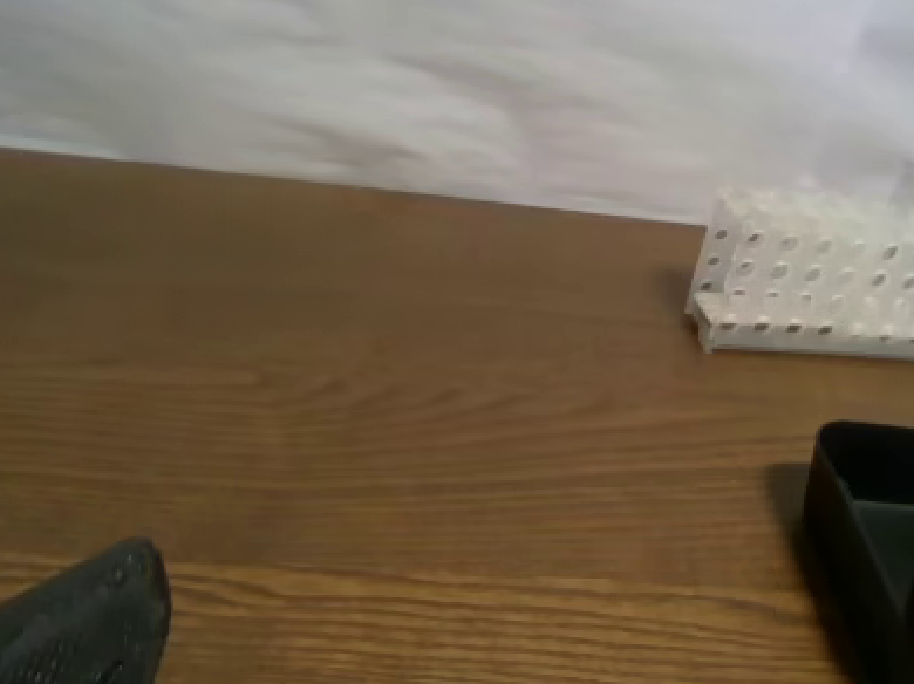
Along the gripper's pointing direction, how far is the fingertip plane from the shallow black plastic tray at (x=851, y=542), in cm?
17.1
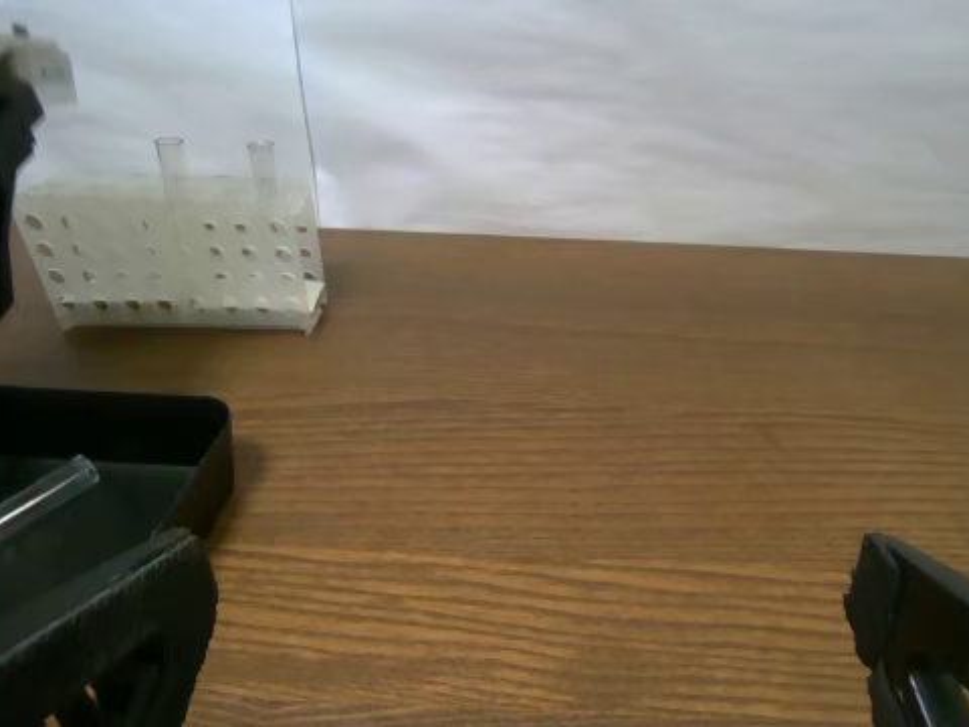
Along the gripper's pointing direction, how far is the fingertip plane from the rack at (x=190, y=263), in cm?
34.2
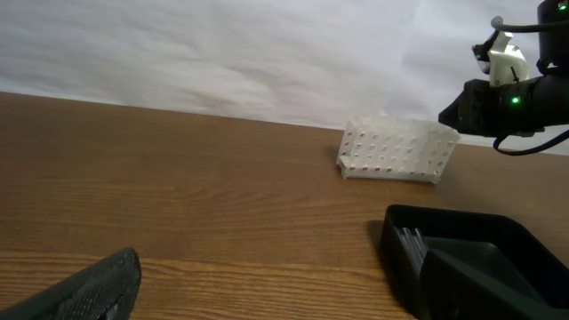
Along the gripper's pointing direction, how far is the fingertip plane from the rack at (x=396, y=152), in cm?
36.6
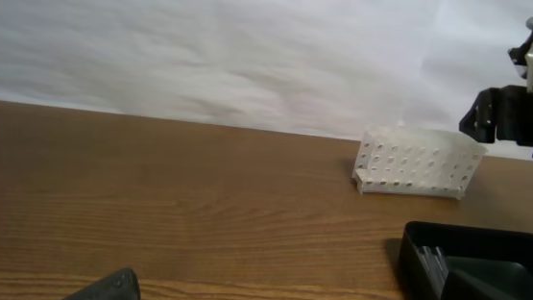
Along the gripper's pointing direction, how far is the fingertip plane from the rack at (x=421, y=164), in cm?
36.6
